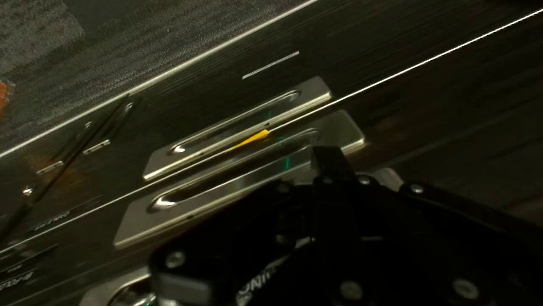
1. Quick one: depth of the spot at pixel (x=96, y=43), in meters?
0.896m.
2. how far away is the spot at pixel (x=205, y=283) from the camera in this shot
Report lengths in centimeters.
8.5cm.
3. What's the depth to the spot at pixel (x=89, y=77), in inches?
37.0in.
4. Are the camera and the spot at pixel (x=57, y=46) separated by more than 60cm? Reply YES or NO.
YES.
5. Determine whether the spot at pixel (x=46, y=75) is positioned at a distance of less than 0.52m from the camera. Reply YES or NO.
NO.
